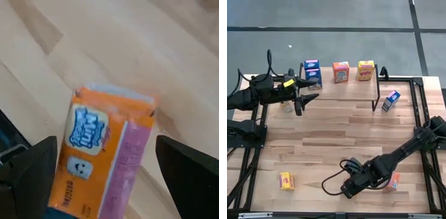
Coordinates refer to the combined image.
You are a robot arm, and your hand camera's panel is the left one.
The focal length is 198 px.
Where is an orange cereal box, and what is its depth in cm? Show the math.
Pixel: (102, 160)
Opposite edges: (61, 143), (139, 163)
Apparent span = √((139 - 61)² + (163 - 143)²) = 81 px
True span ≈ 4.1 cm
Distance from the camera = focal length · true span / apparent span = 198 · 4.1 / 81 = 10.0 cm
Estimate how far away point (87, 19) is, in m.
0.21
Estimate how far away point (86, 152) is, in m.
0.10
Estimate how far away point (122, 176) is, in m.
0.10
